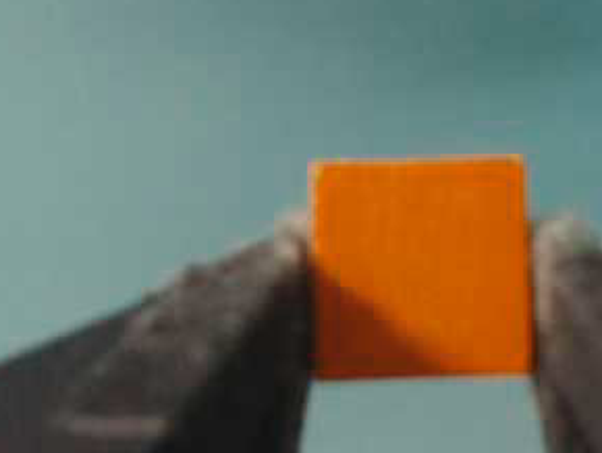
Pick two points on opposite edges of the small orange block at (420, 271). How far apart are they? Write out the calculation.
Actual span ≈ 2.3 cm
Edges: (419, 161), (422, 378)
Span in pixels = √((422 - 419)² + (378 - 161)²) = 217 px
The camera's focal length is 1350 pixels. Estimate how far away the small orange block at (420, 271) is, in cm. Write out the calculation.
Distance = focal length × actual span / span in pixels = 1350 × 2.3 / 217 = 14.3 cm
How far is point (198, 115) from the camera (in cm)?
32.7
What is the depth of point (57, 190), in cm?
32.7
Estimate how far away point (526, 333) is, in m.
0.144
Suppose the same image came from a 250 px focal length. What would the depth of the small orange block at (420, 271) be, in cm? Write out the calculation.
Distance = focal length × actual span / span in pixels = 250 × 2.3 / 217 = 2.6 cm
